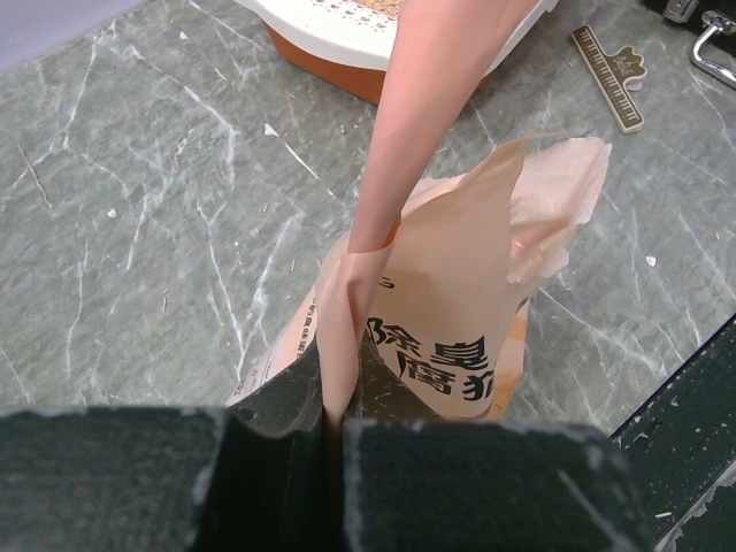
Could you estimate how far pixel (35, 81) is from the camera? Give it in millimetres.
Around 523 mm

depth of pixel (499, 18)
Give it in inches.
Around 2.4 in

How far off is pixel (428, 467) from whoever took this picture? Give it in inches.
Around 1.2 in

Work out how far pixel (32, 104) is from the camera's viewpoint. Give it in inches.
Around 20.0 in

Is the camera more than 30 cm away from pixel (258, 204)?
Yep

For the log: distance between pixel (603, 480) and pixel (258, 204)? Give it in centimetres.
Around 43.0 cm

